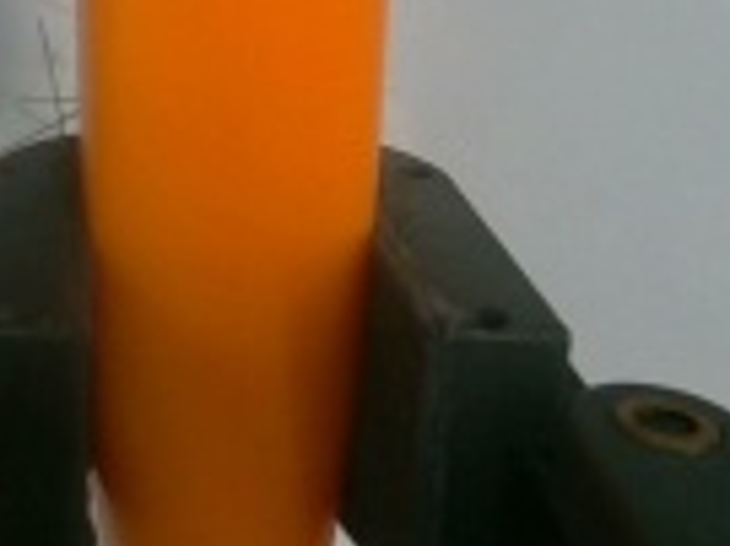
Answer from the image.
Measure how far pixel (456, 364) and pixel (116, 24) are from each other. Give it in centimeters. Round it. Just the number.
3

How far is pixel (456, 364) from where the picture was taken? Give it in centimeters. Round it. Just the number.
8

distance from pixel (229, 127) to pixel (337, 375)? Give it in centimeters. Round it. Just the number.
2

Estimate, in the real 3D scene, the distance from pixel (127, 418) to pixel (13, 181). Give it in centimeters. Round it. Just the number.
2

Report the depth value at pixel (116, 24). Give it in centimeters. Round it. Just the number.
8

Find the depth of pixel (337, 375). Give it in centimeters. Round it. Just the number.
9

